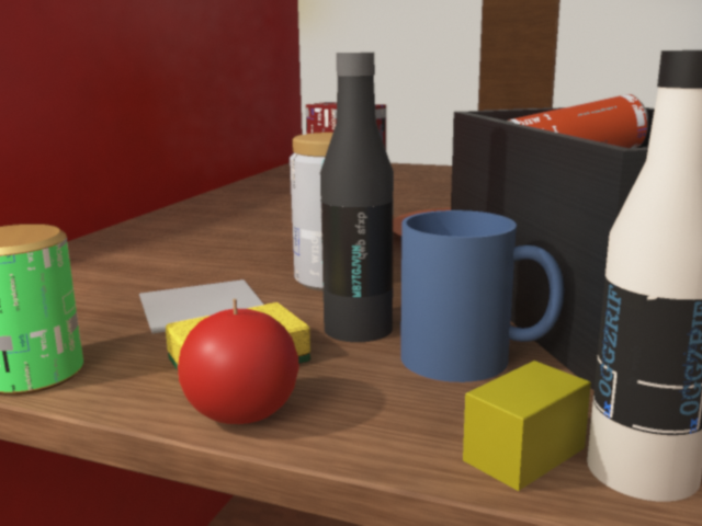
Q1. Calculate the distance from the can seen at (20, 307) to the bottle seen at (357, 212). Roughly is fine.
A1. Looks like 253 millimeters.

Q2. Report the point-to-point distance between the surface at (650, 431) and the mug seen at (465, 294). Roughly is fine.
A2. 161 millimeters

Q3. Between the surface at (516, 421) and the surface at (432, 335), how far is it? Roughly is fine.
A3. It's about 138 millimeters.

Q4. From the surface at (475, 136), how far is the surface at (173, 439)? Roughly is fine.
A4. Looks like 400 millimeters.

Q5. Taking 1000 millimeters as the threshold, is the mug seen at (465, 294) beyond it from the camera? (Y/N)
A5. N

Q6. Which would the camera see as farther away: the surface at (475, 136) or the can seen at (20, 307)?
A6. The surface at (475, 136) sits farther back.

